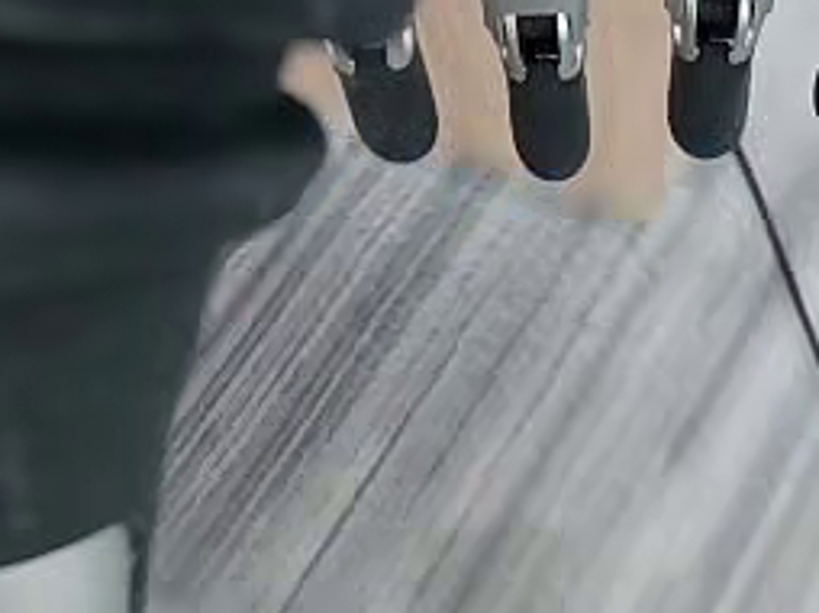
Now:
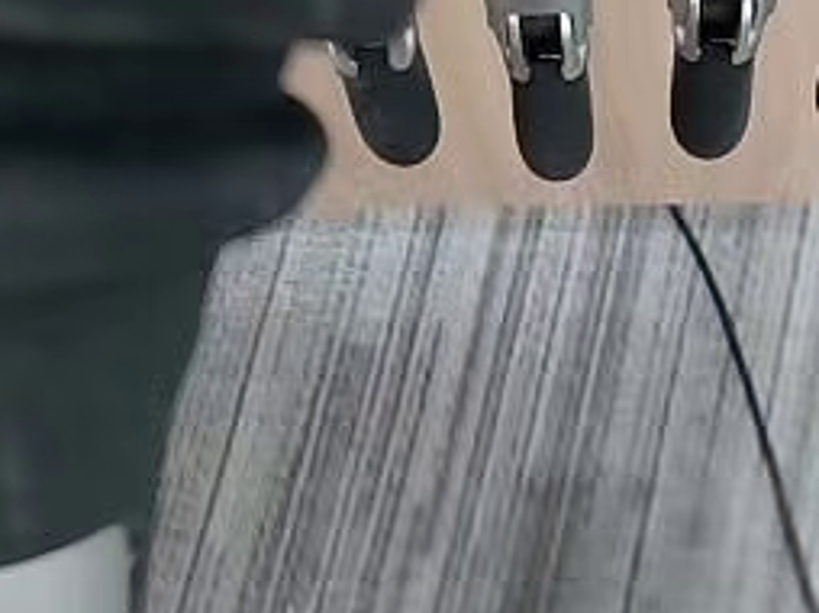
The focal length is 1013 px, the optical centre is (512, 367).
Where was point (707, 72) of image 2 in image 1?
on the gripper
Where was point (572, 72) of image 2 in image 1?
on the gripper
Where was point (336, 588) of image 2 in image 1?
hidden
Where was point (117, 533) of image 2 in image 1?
on the gripper
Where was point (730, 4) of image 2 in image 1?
on the gripper
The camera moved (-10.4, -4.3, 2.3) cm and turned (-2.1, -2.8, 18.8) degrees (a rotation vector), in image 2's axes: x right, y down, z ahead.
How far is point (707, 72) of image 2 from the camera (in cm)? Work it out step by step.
In image 1: it moves with the camera, so can't triangulate
Estimated depth ≈ 16.1 cm
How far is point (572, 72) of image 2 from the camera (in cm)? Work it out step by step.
In image 1: it moves with the camera, so can't triangulate
Estimated depth ≈ 17.2 cm
